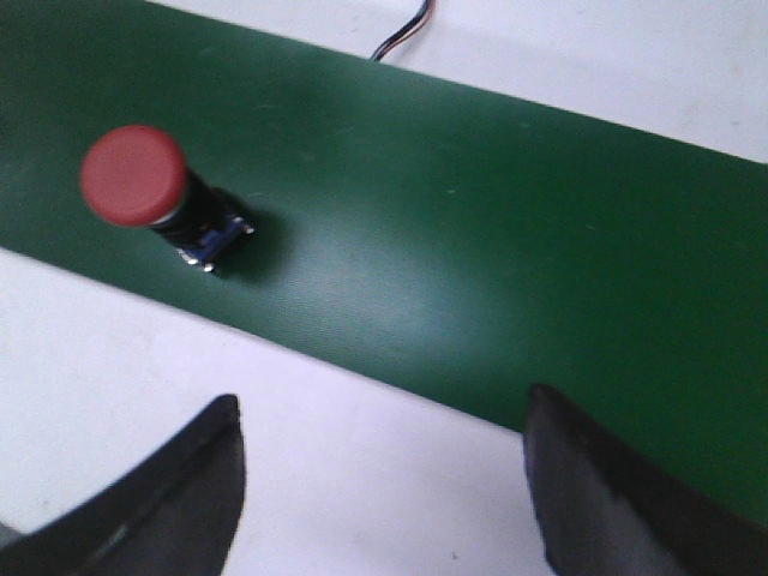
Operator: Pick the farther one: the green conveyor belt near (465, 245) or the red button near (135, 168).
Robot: the green conveyor belt
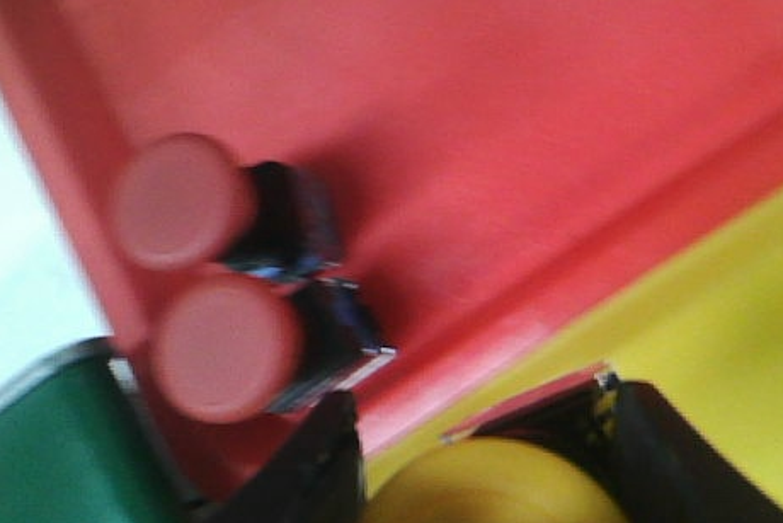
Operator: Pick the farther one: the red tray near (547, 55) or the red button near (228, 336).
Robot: the red tray
